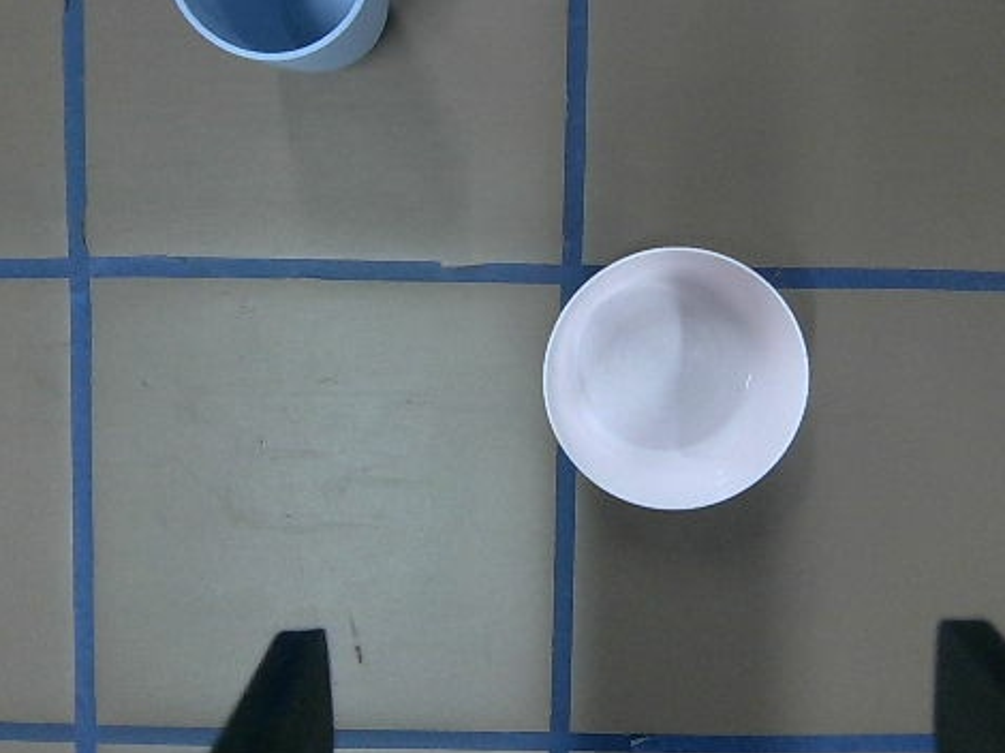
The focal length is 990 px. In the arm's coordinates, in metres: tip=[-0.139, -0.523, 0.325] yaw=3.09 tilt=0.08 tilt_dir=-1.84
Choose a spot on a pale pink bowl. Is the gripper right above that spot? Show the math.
Pale pink bowl: pixel (676, 377)
Going straight down, the gripper lands at: (568, 386)
Offset right in the image ≈ 0.054 m
Offset up in the image ≈ 0.002 m
Image right, in the arm's axes = (cos(yaw), sin(yaw)) = (cos(3.09), sin(3.09)) = (-0.999, 0.052)
Image up, in the arm's axes = (-sin(yaw), cos(yaw)) = (-0.052, -0.999)
Move = offset right × image right + offset up × image up = 0.054 × (-0.999, 0.052) + 0.002 × (-0.052, -0.999) = (-0.054, 0.001) m
New position = tip + move = (-0.139, -0.523) + (-0.054, 0.001) = (-0.193, -0.522) m
Length of the move = √((-0.054)² + 0.001²) = 0.054 m
Lined up (within 0.02 m)? 0.054 ≥ 0.02, so no
